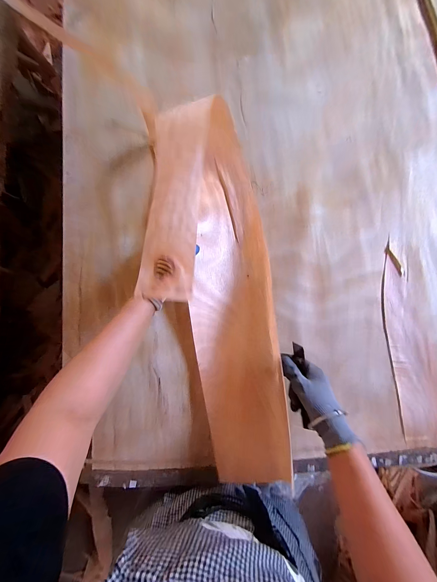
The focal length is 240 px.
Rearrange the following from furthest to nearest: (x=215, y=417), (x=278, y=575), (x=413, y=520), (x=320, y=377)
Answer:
(x=413, y=520)
(x=215, y=417)
(x=320, y=377)
(x=278, y=575)

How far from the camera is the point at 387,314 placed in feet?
1.65

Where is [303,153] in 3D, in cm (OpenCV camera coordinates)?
(20.8, -33.4, 57.5)

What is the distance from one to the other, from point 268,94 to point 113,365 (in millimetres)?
724

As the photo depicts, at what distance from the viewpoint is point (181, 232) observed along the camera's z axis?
39.5 centimetres

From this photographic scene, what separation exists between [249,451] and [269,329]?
0.727 ft

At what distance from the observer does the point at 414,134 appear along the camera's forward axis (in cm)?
56.5

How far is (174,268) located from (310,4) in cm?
86.4

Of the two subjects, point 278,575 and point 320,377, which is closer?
point 278,575

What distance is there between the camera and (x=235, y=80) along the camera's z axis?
61.2cm

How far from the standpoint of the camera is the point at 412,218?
1.763 feet

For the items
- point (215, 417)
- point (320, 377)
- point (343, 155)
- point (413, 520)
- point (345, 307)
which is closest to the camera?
point (320, 377)

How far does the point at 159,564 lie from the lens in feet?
0.63

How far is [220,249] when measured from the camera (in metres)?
0.52

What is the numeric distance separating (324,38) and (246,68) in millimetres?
232

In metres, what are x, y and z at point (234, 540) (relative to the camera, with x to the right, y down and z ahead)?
(0.017, 0.264, 0.250)

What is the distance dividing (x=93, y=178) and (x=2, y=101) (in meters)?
1.11

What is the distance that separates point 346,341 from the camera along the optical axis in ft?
1.65

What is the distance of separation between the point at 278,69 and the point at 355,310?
64.7cm

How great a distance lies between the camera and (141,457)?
47.3cm

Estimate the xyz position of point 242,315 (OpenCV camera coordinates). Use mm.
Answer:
(49, 51, 487)

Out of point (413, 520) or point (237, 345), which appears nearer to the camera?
point (237, 345)

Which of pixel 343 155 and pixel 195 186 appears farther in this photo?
pixel 343 155
